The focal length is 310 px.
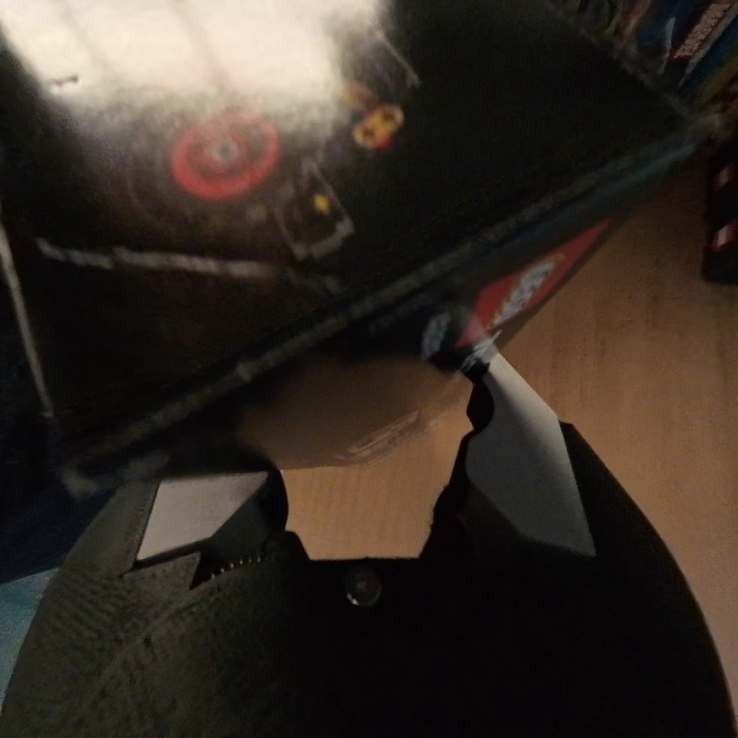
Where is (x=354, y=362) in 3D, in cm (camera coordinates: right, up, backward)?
(-0.2, 0.1, -4.9)

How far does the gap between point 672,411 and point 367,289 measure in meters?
0.342

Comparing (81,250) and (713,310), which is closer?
(81,250)

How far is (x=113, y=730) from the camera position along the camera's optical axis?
0.037m

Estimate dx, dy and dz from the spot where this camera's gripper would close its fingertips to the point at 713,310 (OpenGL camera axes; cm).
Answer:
(30.6, 3.9, -12.1)

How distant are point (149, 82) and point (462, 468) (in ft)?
0.312

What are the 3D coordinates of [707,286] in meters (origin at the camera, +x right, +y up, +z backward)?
(0.305, 0.075, -0.279)

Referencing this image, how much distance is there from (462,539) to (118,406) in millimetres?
73

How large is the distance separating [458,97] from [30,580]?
1.587m

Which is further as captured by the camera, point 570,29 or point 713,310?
point 713,310

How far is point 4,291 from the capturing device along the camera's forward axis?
9.81 inches

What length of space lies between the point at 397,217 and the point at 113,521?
3.13 inches

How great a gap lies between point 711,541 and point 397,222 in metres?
0.360

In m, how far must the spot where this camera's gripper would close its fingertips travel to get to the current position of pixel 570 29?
0.116

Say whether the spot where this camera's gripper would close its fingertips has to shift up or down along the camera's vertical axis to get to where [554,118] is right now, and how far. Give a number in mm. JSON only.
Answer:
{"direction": "up", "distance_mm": 24}

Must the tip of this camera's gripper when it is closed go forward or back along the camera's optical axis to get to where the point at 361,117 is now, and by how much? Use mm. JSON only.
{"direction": "back", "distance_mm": 105}

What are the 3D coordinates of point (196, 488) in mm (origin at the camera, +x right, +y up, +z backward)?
(-39, -27, -70)

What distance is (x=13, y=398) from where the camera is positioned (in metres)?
0.258

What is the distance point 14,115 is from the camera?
50 millimetres

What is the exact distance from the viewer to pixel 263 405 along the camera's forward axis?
0.046 metres

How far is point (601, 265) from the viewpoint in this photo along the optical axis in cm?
29.6

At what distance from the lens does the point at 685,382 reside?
26.5 cm

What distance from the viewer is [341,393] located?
0.188 feet

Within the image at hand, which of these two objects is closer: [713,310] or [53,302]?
[53,302]

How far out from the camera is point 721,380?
0.262 meters
